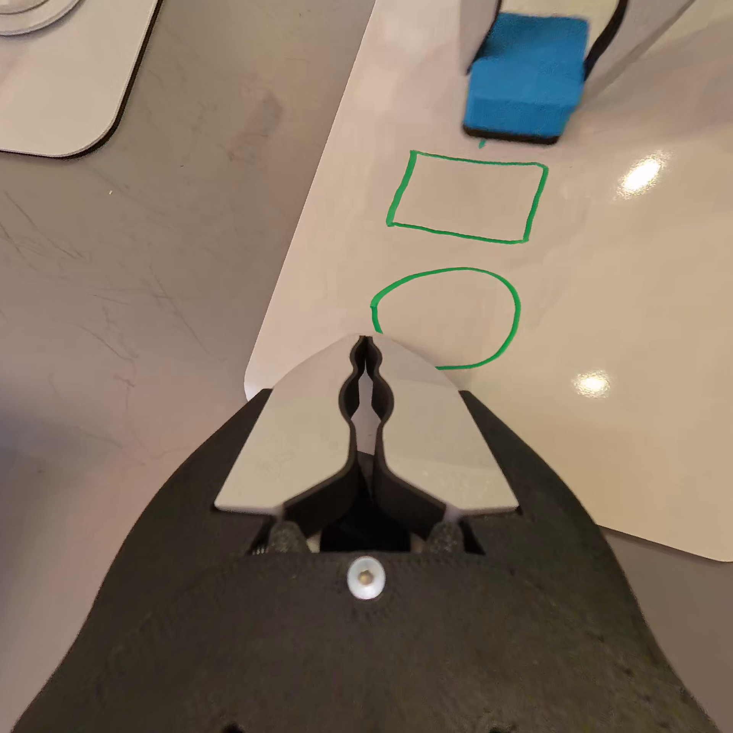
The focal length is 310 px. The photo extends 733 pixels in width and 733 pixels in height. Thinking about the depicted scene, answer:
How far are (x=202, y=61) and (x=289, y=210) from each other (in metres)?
0.113

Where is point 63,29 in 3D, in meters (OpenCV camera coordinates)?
(-0.180, -0.201, 0.183)

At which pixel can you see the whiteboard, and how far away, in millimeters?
(594,317), 142 millimeters

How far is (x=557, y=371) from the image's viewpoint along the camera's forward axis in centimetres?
13.9

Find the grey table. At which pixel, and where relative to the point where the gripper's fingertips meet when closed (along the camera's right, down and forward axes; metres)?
(139, 277), offset (-0.117, -0.035, 0.015)

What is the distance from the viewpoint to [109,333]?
0.504 feet

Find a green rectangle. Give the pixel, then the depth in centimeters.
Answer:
(468,198), 15.6 centimeters

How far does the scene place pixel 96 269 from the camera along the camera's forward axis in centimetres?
16.0

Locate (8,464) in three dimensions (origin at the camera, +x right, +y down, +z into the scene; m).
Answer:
(-0.168, 0.046, 0.144)

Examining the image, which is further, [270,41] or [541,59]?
[270,41]

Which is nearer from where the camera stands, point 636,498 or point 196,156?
point 636,498

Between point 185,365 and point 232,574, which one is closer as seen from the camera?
point 232,574

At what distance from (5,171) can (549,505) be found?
0.977ft

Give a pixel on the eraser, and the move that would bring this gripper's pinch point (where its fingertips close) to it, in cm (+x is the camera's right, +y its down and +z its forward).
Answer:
[523,79], offset (7.0, -11.9, -0.4)

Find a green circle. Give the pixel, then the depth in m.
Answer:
(446, 317), 0.146 m

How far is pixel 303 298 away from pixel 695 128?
0.216 metres

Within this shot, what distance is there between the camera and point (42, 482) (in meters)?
0.142

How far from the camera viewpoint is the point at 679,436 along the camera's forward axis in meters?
0.132

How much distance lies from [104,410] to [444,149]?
214 mm

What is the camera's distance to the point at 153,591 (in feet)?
0.166

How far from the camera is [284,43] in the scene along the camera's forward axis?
0.586 ft

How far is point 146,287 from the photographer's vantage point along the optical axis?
15.7 centimetres
